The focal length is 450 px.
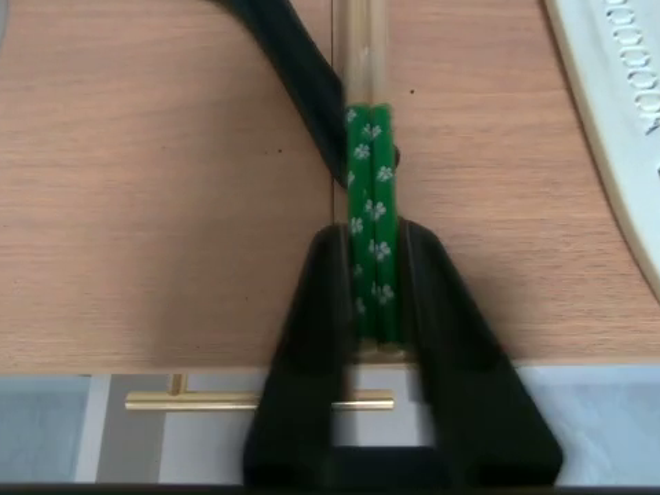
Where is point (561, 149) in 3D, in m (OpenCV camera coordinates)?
(0.078, -0.033, 0.148)

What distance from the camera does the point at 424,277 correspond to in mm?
101

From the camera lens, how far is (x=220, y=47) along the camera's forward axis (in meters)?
0.169

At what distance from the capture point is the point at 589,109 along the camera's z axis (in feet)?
0.484

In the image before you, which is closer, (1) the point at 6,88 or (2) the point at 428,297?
(2) the point at 428,297

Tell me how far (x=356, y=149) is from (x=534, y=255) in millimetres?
66

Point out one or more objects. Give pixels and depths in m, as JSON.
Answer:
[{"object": "white flat utensil", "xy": [652, 139], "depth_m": 0.144}, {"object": "black utensil handle", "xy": [296, 83], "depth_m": 0.153}]

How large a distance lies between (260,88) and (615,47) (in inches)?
4.95

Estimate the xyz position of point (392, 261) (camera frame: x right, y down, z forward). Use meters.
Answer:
(0.016, 0.004, 0.116)

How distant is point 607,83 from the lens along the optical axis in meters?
0.149

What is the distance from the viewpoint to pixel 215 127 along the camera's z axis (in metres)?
0.162

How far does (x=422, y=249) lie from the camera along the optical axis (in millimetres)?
109

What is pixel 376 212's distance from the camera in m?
0.121

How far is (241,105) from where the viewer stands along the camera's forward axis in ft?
0.534

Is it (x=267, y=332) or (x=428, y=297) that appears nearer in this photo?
(x=428, y=297)

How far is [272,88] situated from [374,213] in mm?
72

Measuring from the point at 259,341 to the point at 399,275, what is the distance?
0.169ft
